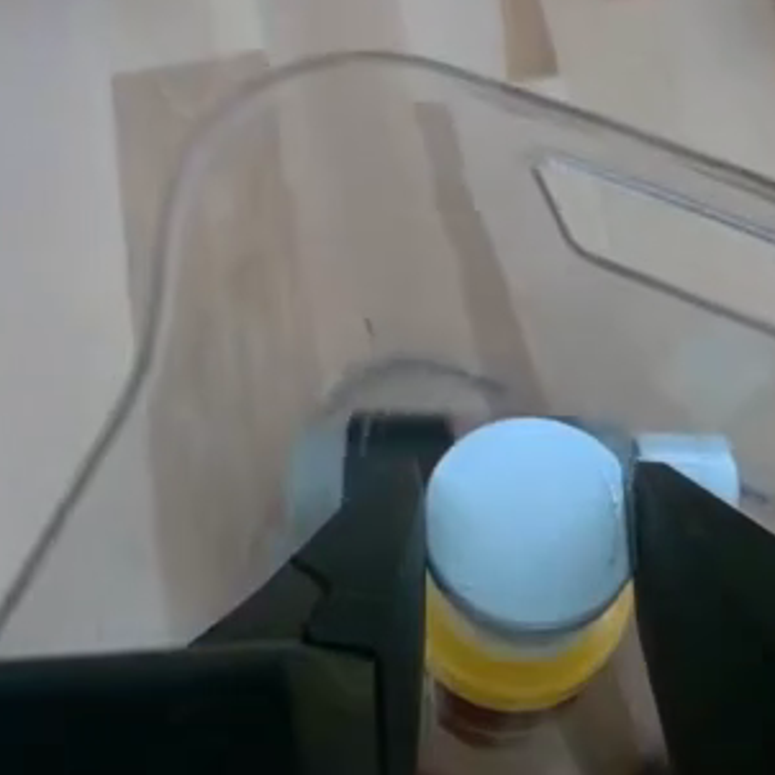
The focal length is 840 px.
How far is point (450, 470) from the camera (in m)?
0.103
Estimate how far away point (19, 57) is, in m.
0.250
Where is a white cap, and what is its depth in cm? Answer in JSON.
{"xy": [522, 506], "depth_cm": 10.1}
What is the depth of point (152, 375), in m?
0.222
